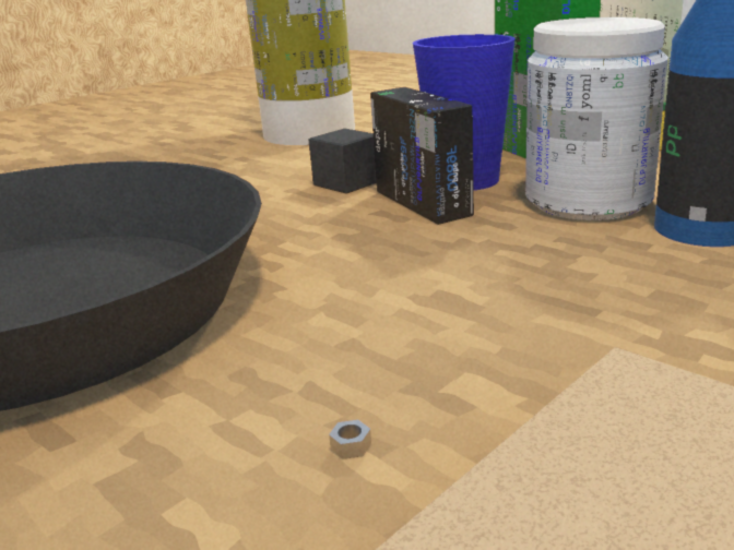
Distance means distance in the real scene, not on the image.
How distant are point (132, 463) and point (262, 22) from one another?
0.468 metres

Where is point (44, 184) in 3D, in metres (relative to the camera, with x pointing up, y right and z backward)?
(0.057, -0.202, -0.474)

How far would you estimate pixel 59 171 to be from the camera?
0.476 metres

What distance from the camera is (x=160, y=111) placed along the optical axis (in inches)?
33.70

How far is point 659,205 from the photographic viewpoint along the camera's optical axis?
42.1 cm

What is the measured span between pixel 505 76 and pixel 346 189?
0.444 ft

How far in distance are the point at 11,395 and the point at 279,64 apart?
42.3 cm

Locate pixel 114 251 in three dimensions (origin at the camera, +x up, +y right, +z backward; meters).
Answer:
(0.014, -0.151, -0.448)

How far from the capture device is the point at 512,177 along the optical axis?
21.37 inches

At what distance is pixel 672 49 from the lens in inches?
15.30

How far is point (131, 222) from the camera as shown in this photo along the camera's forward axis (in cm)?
47.1

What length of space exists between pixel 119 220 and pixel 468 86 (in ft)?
0.789

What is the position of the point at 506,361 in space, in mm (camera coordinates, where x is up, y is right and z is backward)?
(-37, 59, -308)

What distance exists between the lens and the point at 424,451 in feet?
0.848

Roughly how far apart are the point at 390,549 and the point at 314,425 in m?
0.096

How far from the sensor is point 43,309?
0.381 m

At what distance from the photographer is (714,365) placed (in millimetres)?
293
